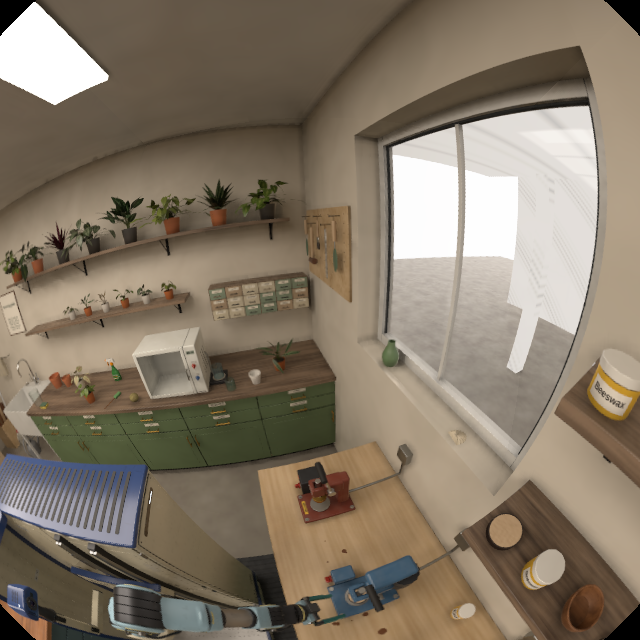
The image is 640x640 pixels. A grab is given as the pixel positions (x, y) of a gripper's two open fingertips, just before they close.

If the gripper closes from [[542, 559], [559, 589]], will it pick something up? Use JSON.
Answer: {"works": false, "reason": "finger_hits_object"}

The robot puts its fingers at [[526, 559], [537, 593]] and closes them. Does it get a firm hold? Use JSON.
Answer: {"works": true}

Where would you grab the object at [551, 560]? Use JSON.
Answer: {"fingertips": [[535, 552], [546, 590]]}

